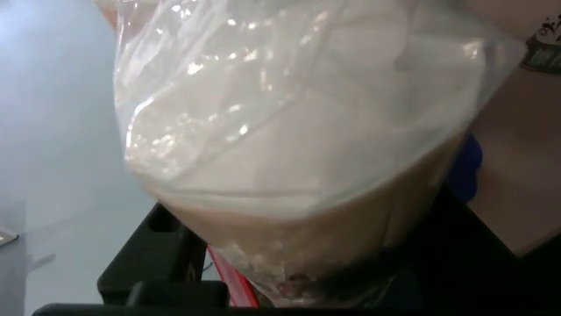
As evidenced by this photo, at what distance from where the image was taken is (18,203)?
1126mm

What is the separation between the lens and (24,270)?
3.317 ft

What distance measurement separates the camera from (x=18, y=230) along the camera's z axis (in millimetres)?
1079

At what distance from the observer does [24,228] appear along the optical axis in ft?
3.538

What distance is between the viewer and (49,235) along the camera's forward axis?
1.054 m

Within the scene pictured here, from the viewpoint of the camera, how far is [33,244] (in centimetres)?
104.9

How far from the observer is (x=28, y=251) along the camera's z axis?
1.040 m
